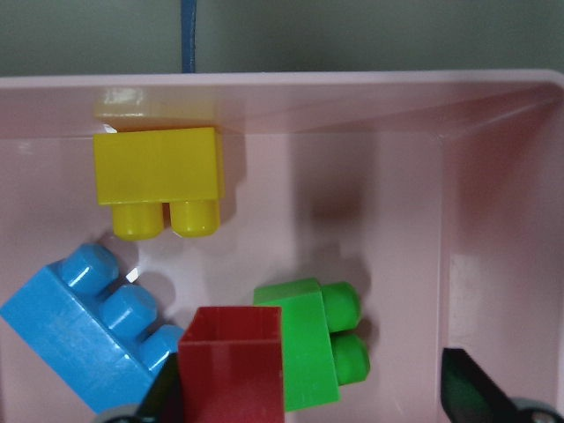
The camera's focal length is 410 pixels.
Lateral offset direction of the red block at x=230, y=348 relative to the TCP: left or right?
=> Looks like left.
